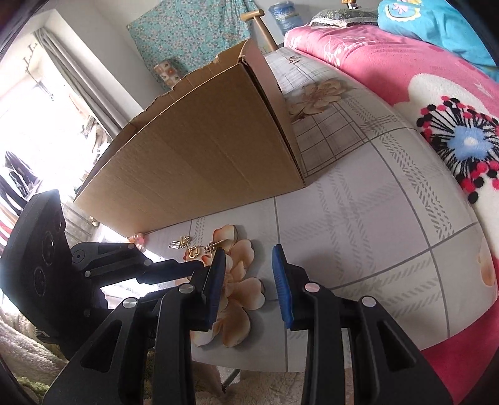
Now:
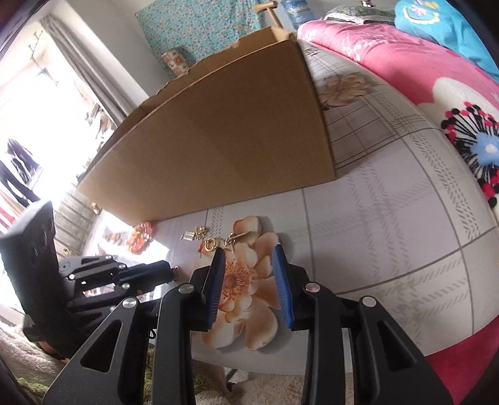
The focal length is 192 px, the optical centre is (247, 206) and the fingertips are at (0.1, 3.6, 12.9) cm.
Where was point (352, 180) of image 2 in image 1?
[321, 186]
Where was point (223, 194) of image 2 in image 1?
[204, 205]
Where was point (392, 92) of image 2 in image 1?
[367, 95]
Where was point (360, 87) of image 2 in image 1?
[335, 93]
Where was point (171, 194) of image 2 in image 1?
[157, 207]
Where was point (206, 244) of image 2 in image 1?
[189, 252]
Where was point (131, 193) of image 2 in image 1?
[123, 207]
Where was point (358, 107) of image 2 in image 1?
[331, 113]
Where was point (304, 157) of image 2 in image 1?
[269, 169]
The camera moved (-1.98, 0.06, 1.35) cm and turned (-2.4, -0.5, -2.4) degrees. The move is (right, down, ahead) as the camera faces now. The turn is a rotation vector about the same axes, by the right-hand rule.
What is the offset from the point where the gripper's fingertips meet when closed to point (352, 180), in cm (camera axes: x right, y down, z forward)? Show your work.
In image 1: (321, 186)
Lens distortion: too large to triangulate
Depth by eye ≈ 13.0 cm
Right of the camera ≈ 8.1 cm
Down from the camera ≈ -2.0 cm
From the fingertips = (right, down, depth) - fingertips = (8.1, -2.0, 13.0) - (0.1, 3.6, 12.9) = (8.0, -5.6, 0.1) cm
Would the fingertips close on that exact spot? no
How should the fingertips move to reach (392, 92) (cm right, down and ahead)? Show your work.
In image 1: (367, 95)
Lens distortion: too large to triangulate
Depth by eye ≈ 13.6 cm
Right of the camera ≈ 16.0 cm
Down from the camera ≈ -12.5 cm
From the fingertips = (right, down, depth) - fingertips = (16.0, -12.5, 13.6) - (0.1, 3.6, 12.9) = (15.9, -16.1, 0.7) cm
Would the fingertips close on that exact spot? no
